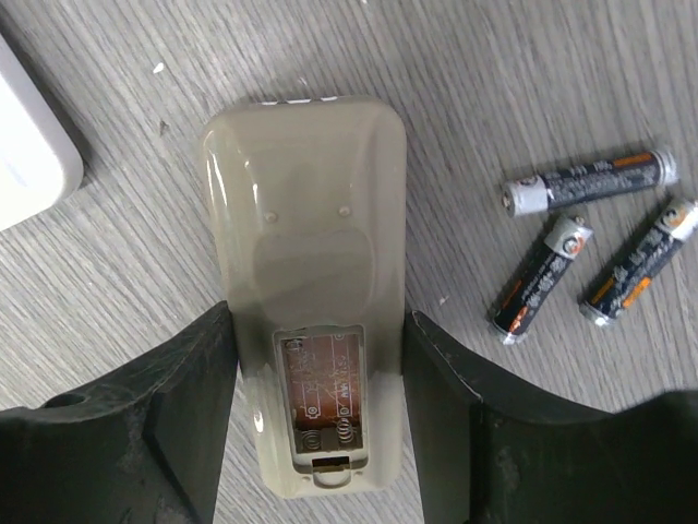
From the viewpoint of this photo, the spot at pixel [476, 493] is 0.076 m away.
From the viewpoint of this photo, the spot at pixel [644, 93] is 0.124 m away.
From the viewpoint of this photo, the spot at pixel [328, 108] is 0.107 m away.
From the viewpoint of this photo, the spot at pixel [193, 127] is 0.125 m away.
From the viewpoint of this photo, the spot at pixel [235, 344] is 0.134 m away.
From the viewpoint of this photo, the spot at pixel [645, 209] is 0.138 m away.
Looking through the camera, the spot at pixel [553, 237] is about 0.134 m away.
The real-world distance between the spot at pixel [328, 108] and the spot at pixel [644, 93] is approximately 0.083 m.
